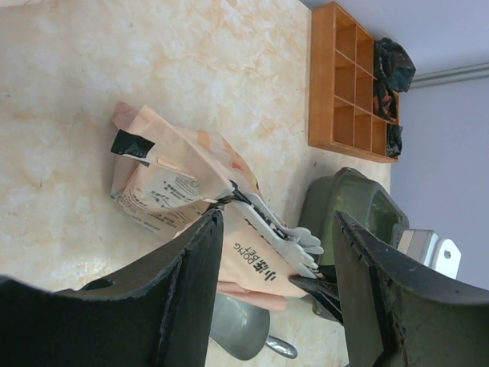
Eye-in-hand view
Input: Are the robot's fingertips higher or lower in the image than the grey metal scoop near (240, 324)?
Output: Higher.
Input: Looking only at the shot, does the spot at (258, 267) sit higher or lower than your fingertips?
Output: Lower.
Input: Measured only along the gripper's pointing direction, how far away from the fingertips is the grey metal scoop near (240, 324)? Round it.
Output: 7 cm.
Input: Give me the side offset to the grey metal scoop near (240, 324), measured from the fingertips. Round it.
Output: 5 cm to the left.
